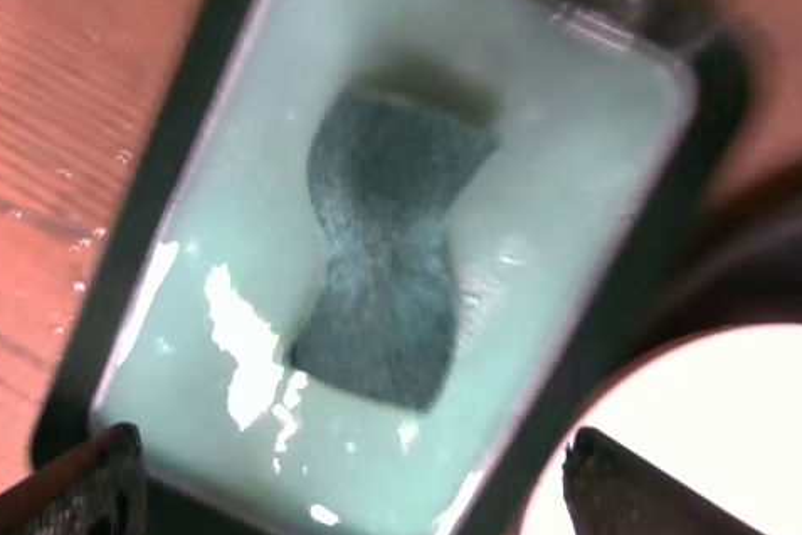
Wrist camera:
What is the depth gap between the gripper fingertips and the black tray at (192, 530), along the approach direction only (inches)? 3.8 inches
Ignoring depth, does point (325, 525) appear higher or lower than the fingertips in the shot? Lower
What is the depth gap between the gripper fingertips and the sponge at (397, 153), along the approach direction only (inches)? 5.4 inches
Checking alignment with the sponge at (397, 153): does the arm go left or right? Right
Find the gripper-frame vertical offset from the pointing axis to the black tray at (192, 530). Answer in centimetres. 14.7 centimetres down
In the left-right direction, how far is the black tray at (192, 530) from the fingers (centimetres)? 7.3 centimetres left
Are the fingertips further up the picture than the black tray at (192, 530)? Yes
